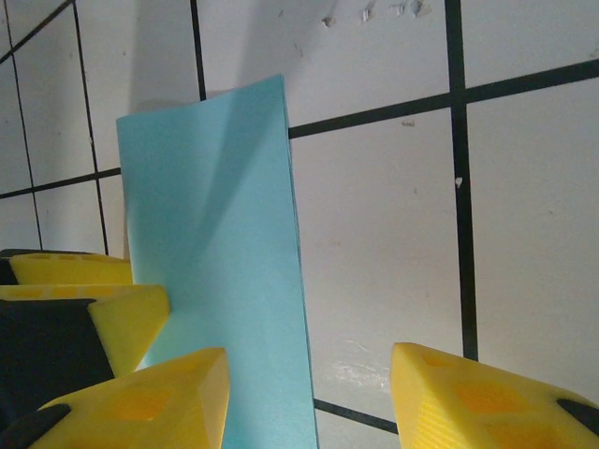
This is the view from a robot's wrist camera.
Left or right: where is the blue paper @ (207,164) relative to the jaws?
left
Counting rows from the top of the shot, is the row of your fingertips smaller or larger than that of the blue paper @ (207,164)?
larger
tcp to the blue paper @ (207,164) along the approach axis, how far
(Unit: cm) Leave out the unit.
8.5
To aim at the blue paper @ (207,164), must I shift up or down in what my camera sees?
up
